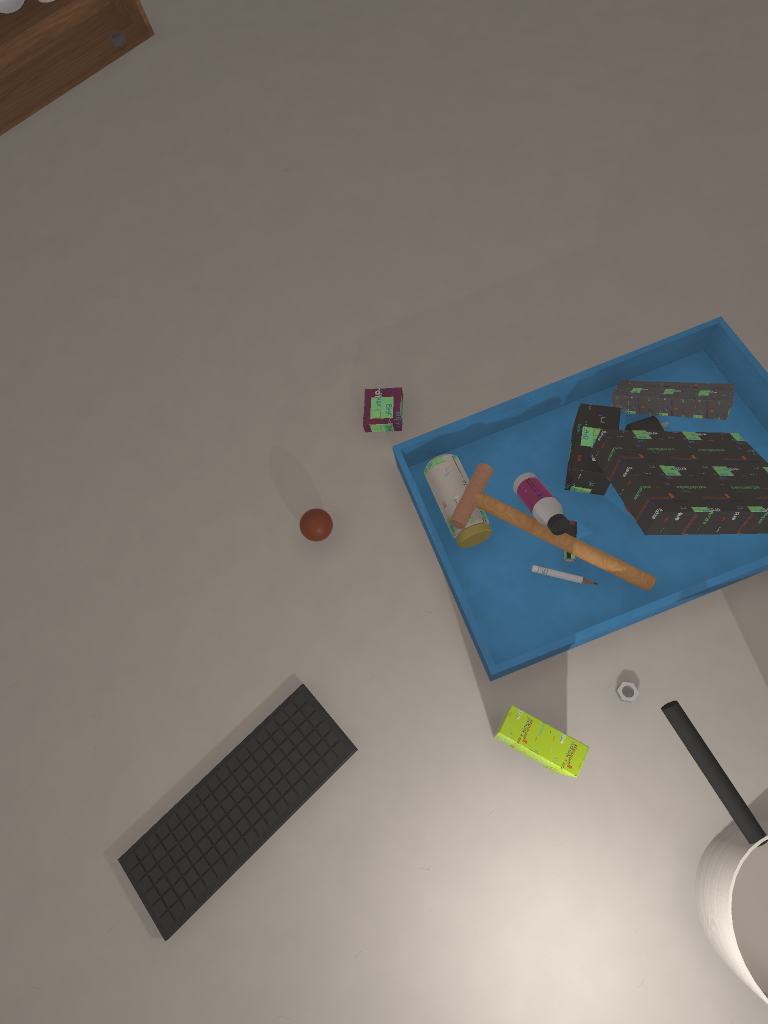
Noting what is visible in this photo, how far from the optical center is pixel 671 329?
1073 mm

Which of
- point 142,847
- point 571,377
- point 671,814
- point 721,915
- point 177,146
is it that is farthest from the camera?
point 177,146

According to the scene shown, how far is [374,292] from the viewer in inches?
47.57

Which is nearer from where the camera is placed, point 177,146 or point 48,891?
point 48,891

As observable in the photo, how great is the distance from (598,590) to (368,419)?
0.49 m

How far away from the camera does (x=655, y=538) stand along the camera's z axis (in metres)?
0.92

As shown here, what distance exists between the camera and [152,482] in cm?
110.3

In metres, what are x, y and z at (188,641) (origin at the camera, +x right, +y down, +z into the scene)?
(-0.327, 0.217, 0.970)

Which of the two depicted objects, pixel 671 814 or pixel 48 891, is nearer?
pixel 671 814

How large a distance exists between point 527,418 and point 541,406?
0.109 feet

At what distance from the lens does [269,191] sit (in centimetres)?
137.5

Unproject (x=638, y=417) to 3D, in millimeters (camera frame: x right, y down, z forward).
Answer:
(443, -165, 1010)

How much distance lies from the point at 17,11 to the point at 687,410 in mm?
1991

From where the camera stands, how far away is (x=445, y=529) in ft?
3.21

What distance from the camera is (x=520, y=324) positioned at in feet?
3.69

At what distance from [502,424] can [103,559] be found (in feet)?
2.49

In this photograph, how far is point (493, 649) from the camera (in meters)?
0.89
